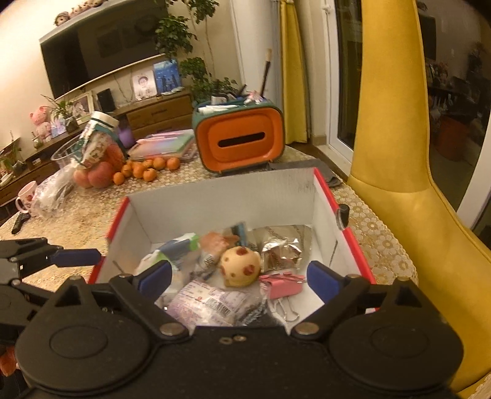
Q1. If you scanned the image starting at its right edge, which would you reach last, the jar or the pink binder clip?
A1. The jar.

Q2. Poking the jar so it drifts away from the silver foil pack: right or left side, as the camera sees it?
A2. Right.

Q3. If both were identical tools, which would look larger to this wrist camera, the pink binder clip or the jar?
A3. The pink binder clip.

